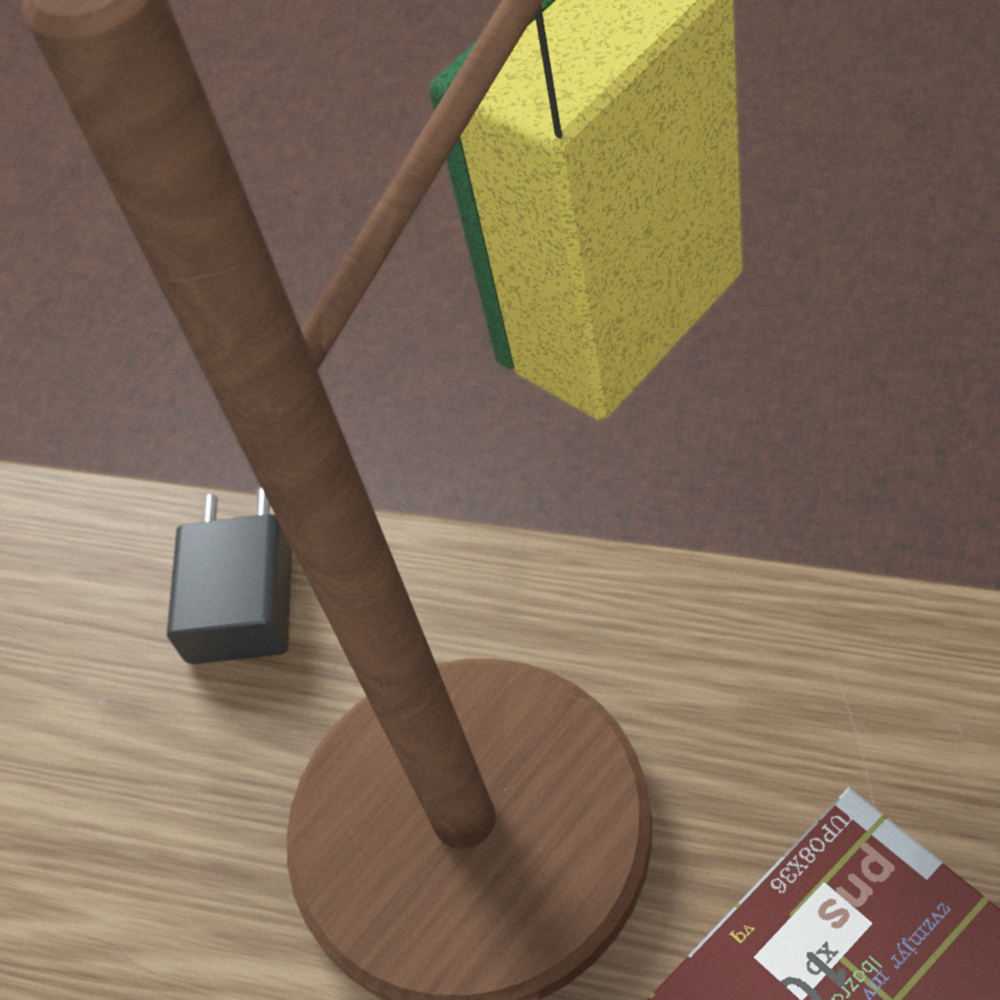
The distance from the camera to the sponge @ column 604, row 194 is 33.6 centimeters.
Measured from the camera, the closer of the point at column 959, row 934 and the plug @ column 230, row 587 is the point at column 959, row 934.
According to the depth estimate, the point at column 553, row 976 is 41.8 centimeters from the camera.
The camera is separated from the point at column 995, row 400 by 131.9 centimeters.
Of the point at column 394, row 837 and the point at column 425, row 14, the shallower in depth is the point at column 394, row 837.
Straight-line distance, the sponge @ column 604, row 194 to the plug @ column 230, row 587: 21.5 centimeters.
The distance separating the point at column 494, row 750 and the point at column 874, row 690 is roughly 11.7 centimeters.
